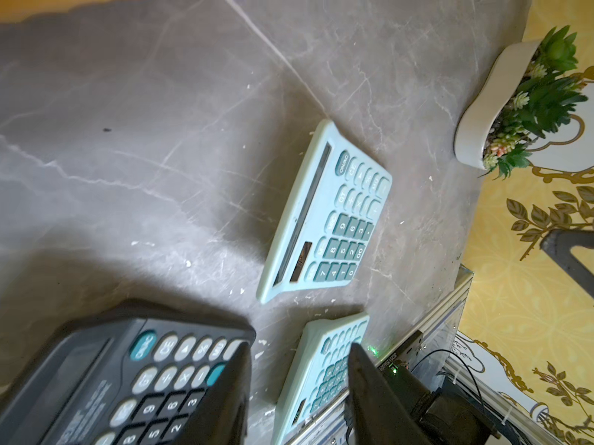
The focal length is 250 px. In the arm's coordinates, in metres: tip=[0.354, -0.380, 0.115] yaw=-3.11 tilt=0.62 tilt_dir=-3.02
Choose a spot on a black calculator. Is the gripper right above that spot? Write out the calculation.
Black calculator: at (114, 385)
Spot straight below the gripper: (207, 240)
Gap right in the picture ~ -0.069 m
Gap up in the picture ~ -0.055 m
Picture right, in the arm's axes = (cos(yaw), sin(yaw)) = (cos(-3.11), sin(-3.11)) = (-1.000, -0.032)
Picture up, in the arm's axes = (-sin(yaw), cos(yaw)) = (0.032, -1.000)
Move = gap right * picture right + gap up * picture up = -0.069 * (-1.000, -0.032) + (-0.055) * (0.032, -1.000) = (0.067, 0.057) m
Goal = tip + move = (0.354, -0.380) + (0.067, 0.057) = (0.421, -0.323) m
Distance to move = sqrt(0.067**2 + 0.057**2) = 0.088 m
Lined up (within 0.02 m)? 0.088 >= 0.02, so no
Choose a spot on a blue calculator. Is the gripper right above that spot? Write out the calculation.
Blue calculator: at (342, 184)
Spot straight below the gripper: (207, 240)
Gap right in the picture ~ 0.104 m
Gap up in the picture ~ 0.025 m
Picture right, in the arm's axes = (cos(yaw), sin(yaw)) = (cos(-3.11), sin(-3.11)) = (-1.000, -0.032)
Picture up, in the arm's axes = (-sin(yaw), cos(yaw)) = (0.032, -1.000)
Move = gap right * picture right + gap up * picture up = 0.104 * (-1.000, -0.032) + 0.025 * (0.032, -1.000) = (-0.103, -0.028) m
Goal = tip + move = (0.354, -0.380) + (-0.103, -0.028) = (0.251, -0.408) m
Distance to move = sqrt((-0.103)**2 + (-0.028)**2) = 0.107 m
Lined up (within 0.02 m)? 0.107 >= 0.02, so no
